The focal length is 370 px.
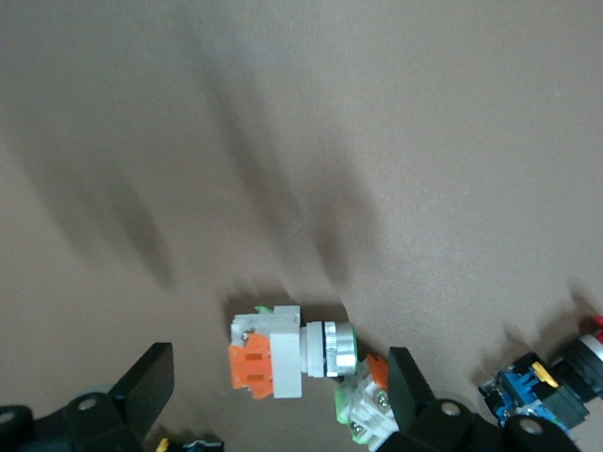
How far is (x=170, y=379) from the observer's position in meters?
0.149

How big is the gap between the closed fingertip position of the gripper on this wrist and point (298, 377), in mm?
17

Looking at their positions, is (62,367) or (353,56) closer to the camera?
(353,56)

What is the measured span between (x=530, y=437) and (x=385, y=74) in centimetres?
14.6

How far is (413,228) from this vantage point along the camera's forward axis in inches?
7.33

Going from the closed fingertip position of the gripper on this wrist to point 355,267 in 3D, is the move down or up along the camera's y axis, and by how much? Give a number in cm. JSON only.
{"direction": "up", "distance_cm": 4.2}

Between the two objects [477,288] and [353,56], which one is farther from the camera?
[477,288]

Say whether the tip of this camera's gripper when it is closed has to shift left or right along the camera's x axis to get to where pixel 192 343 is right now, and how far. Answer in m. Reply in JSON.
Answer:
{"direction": "left", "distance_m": 0.053}

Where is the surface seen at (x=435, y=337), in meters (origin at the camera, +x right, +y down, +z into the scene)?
(0.073, 0.060, 0.202)

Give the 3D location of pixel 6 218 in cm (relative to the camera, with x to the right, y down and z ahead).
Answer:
(-15.4, -0.6, 18.6)

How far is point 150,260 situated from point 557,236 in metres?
0.212

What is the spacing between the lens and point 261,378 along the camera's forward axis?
0.584 feet

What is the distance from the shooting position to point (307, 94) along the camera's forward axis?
170 millimetres

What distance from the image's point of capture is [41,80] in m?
0.169

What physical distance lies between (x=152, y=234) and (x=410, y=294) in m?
0.140

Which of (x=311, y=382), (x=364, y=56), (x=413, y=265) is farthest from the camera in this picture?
(x=311, y=382)

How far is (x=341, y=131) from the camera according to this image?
0.174 metres

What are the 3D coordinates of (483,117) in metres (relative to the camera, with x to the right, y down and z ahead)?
(0.085, -0.053, 0.172)

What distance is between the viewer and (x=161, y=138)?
0.176 m

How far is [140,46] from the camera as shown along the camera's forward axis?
165 millimetres

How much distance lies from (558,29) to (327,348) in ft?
0.589

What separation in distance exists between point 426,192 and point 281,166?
0.073 meters

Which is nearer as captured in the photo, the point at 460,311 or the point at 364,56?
the point at 364,56

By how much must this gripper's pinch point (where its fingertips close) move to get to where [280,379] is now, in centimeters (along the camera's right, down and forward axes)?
(-0.1, 1.1, 1.2)

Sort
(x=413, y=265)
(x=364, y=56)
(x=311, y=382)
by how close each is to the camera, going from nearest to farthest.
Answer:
(x=364, y=56), (x=413, y=265), (x=311, y=382)

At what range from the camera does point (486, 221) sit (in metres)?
0.185

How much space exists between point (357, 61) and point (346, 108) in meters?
0.021
